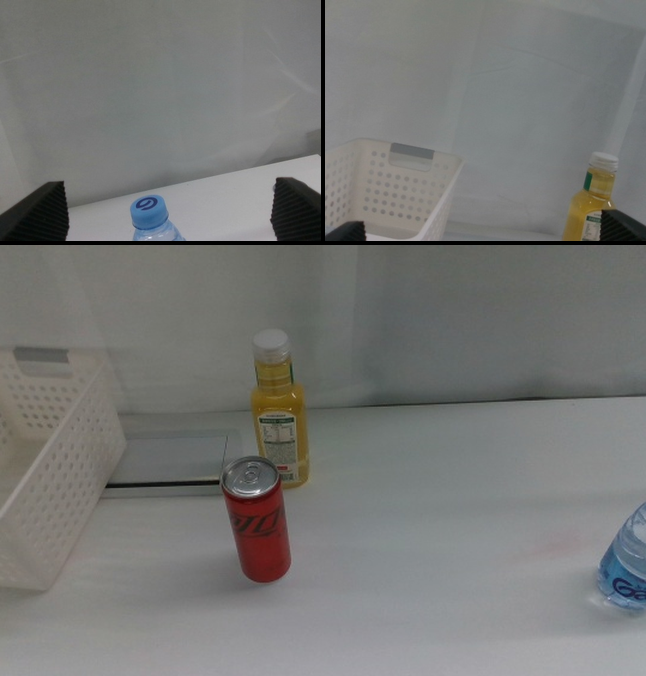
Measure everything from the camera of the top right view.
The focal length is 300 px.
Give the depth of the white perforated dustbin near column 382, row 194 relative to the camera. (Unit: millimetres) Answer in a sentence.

Measured from the camera, the white perforated dustbin near column 382, row 194 is 489 mm away.

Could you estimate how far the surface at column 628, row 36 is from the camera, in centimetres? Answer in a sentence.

Looking through the camera, the surface at column 628, row 36 is about 49.2 cm away.

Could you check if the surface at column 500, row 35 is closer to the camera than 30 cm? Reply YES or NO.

NO

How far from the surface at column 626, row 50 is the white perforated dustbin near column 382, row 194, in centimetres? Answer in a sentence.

The white perforated dustbin near column 382, row 194 and the surface at column 626, row 50 sit about 46.1 cm from each other.

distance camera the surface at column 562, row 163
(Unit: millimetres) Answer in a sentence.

In camera coordinates, the surface at column 562, row 163 has a depth of 547 mm.

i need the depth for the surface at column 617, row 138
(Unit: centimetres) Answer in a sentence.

The surface at column 617, row 138 is at a depth of 53.9 cm.

